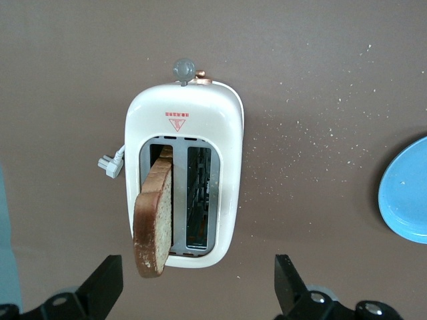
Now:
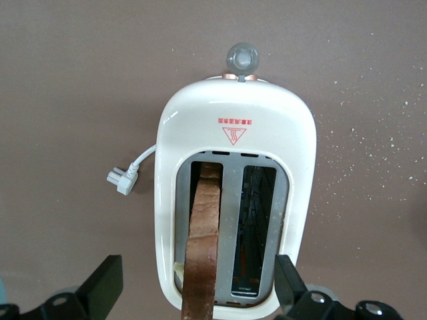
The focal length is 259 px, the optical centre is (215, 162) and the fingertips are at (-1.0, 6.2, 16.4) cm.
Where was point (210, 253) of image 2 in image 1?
[152, 201]
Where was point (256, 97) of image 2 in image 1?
[191, 97]
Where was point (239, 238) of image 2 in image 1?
[199, 208]
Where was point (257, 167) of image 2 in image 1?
[199, 148]
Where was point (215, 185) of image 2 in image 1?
[169, 161]
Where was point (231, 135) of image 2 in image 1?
[175, 124]
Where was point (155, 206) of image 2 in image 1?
[126, 179]
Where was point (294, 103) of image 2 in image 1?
[219, 100]
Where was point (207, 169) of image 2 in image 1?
[165, 151]
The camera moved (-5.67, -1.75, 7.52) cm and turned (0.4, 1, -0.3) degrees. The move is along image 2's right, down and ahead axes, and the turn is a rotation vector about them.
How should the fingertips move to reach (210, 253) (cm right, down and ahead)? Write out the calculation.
In image 1: (152, 201)
Lens distortion: small
With the camera's turn undone = (152, 201) rotated by (-0.4, -1, 0.3) degrees = (147, 203)
Shift in x = 147 - 210 = -63 px
Pixels from centre = 147 - 215 = -68 px
Depth = (focal length * move right - pixels from centre * move ahead) / shift = (259 * (-5.67) - (-68) * 7.52) / (-63) = (-1468.53 - (-511.36)) / (-63) = -957.17 / (-63) = 15.2 cm
Right of the camera = (x - centre x) * depth / focal length = (210 - 215) * 15.2 / 259 = -0.3 cm
Down from the camera = (y - centre y) * depth / focal length = (253 - 162) * 15.2 / 259 = 5.3 cm
From the fingertips = (right, down, depth) - fingertips = (-0.3, 5.3, 15.2) - (-1.0, 6.2, 16.4) = (0.7, -0.9, -1.2) cm
Is that point where the fingertips would close? yes
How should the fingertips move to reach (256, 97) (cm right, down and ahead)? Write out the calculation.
In image 1: (191, 97)
Lens distortion: small
With the camera's turn undone = (191, 97) rotated by (-0.4, -1, 0.3) degrees = (187, 99)
Shift in x = 187 - 256 = -69 px
Pixels from centre = 187 - 215 = -28 px
Depth = (focal length * move right - pixels from centre * move ahead) / shift = (259 * (-5.67) - (-28) * 7.52) / (-69) = (-1468.53 - (-210.56)) / (-69) = -1257.97 / (-69) = 18.2 cm
Right of the camera = (x - centre x) * depth / focal length = (256 - 215) * 18.2 / 259 = 2.9 cm
Down from the camera = (y - centre y) * depth / focal length = (97 - 162) * 18.2 / 259 = -4.6 cm
From the fingertips = (right, down, depth) - fingertips = (2.9, -4.6, 18.2) - (-1.0, 6.2, 16.4) = (3.9, -10.8, 1.8) cm
Is that point where the fingertips would close? no
